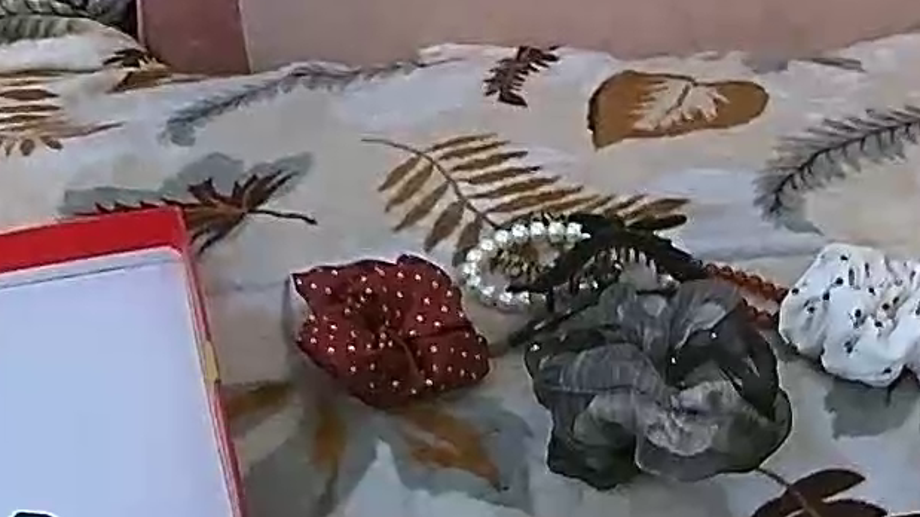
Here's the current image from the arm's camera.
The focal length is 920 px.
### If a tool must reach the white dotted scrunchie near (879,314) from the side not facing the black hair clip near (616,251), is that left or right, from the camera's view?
Right

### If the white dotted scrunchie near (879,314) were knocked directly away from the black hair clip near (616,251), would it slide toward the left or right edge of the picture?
Right

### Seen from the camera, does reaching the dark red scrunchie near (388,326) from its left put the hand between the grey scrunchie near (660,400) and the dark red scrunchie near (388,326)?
No

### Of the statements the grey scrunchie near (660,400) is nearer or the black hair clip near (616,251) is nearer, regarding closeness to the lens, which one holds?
The grey scrunchie is nearer

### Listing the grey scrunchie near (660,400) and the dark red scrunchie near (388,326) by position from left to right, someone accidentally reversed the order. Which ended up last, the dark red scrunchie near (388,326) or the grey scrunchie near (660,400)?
The dark red scrunchie

